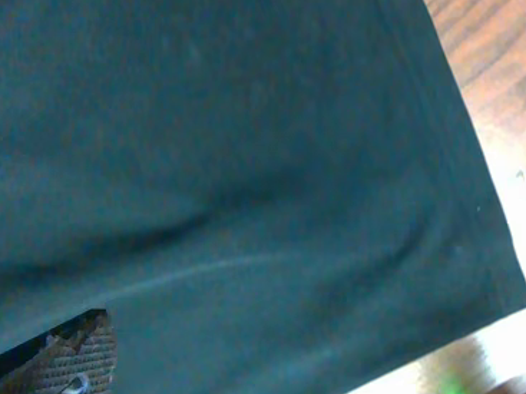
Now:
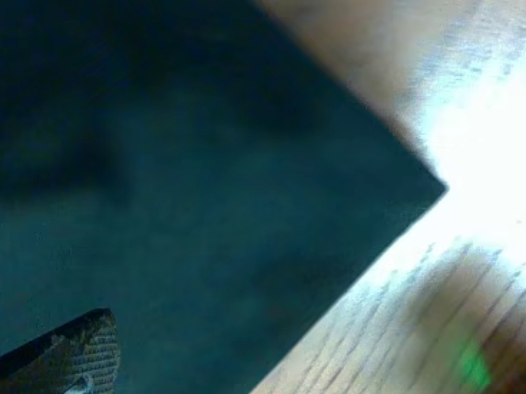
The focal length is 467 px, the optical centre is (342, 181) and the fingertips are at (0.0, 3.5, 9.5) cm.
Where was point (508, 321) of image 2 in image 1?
[489, 385]
